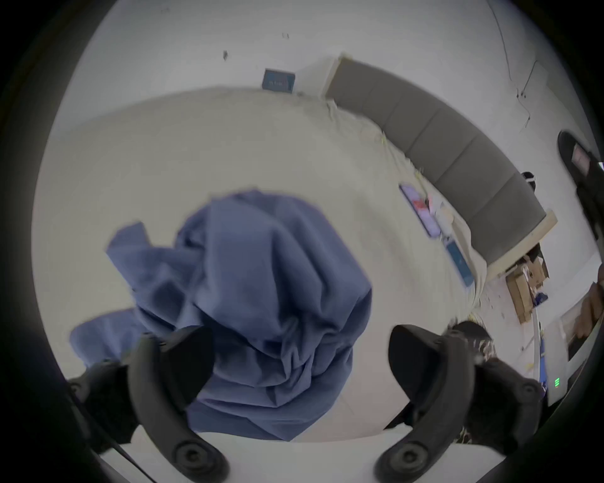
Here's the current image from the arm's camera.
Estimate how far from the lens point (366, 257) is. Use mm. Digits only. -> 262
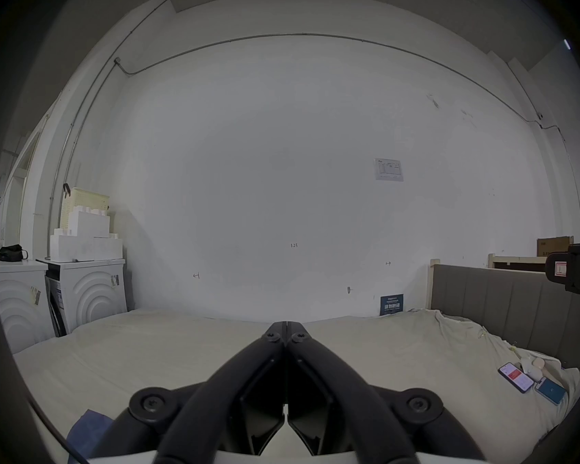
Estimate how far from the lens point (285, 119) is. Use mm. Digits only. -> 1238
